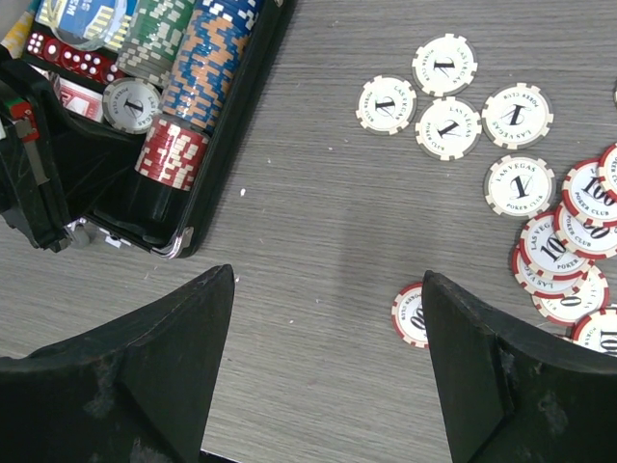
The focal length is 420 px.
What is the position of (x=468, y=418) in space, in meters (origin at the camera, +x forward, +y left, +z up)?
(0.096, -0.038, -0.044)

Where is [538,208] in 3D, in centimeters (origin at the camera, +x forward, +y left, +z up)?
(23.4, -13.4, 1.3)

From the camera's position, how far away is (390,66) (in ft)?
0.880

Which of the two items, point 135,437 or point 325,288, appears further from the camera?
point 325,288

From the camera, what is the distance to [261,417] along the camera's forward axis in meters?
0.292

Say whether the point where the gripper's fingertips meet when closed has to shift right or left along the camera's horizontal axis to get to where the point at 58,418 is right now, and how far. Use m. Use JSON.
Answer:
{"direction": "left", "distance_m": 0.041}

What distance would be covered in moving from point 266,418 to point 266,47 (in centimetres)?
25.2

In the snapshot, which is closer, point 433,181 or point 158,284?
point 433,181

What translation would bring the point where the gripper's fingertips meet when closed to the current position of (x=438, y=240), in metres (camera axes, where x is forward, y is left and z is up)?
(0.106, -0.075, 0.012)

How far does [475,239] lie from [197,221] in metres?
0.182

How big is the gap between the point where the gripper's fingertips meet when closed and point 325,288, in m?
0.132

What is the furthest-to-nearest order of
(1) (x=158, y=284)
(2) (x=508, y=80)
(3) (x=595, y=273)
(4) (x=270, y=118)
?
(1) (x=158, y=284) > (4) (x=270, y=118) > (2) (x=508, y=80) > (3) (x=595, y=273)

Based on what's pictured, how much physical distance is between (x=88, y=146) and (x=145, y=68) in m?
0.064

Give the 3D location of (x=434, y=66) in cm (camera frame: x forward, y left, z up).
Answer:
(25.6, -7.9, 10.4)

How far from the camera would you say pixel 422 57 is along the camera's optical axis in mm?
259

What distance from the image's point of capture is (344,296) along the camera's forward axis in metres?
0.275

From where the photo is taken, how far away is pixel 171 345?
0.097 m

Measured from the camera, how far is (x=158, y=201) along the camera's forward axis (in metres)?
0.306

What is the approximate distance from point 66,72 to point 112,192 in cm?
10.5

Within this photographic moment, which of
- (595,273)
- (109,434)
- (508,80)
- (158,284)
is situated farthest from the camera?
(158,284)

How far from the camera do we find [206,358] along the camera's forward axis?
0.407 feet

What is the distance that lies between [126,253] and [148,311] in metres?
0.253

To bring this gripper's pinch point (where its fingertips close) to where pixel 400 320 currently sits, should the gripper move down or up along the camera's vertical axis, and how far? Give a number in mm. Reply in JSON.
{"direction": "down", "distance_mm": 39}

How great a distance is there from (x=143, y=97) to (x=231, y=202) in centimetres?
9.7

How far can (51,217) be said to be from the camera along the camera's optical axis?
0.244 meters

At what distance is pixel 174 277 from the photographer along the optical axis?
0.319 metres
